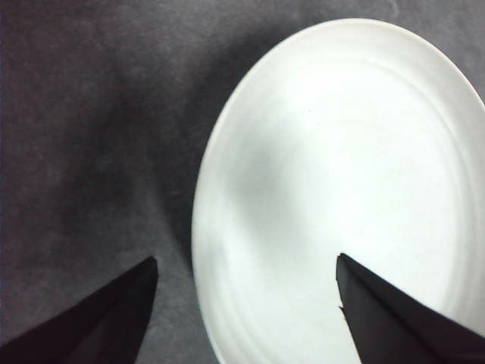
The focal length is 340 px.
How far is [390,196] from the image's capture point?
20.5cm

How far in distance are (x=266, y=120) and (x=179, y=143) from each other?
0.148ft

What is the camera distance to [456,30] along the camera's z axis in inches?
9.43

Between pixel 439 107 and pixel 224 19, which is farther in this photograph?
pixel 439 107

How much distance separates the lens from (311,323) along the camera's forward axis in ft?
0.593

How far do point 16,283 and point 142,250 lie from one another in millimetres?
51

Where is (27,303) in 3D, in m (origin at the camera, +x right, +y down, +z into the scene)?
(-0.092, 0.050, 0.143)

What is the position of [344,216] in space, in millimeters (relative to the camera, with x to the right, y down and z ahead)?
(54, 19, 193)

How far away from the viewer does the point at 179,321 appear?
0.163 m

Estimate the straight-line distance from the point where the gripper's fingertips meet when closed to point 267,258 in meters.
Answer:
0.052

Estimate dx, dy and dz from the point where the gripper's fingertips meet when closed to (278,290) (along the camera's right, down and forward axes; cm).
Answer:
(1.4, 2.5, 5.2)

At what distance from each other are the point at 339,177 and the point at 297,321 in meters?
0.081

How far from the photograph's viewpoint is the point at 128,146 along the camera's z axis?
161 millimetres

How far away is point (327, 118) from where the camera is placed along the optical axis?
0.633ft

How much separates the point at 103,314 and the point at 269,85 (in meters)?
0.126

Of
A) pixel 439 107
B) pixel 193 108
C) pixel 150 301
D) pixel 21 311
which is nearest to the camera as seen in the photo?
pixel 150 301

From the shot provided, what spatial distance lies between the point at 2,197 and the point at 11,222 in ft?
0.035

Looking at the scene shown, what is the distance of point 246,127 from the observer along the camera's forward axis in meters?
0.168

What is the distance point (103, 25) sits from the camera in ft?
0.528

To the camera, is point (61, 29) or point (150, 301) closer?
point (150, 301)

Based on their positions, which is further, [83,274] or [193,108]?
[193,108]

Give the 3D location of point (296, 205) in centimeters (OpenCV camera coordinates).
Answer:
(2.5, 1.2, 18.3)

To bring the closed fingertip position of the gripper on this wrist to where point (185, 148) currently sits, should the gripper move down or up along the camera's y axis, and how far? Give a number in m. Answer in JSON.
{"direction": "up", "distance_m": 0.047}

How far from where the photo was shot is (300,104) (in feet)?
0.611

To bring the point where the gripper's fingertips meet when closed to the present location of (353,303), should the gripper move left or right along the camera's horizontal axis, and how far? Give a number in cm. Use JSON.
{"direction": "right", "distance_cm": 3.1}

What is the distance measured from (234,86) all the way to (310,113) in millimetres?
44

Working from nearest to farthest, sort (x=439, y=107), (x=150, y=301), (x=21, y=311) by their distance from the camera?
1. (x=150, y=301)
2. (x=21, y=311)
3. (x=439, y=107)
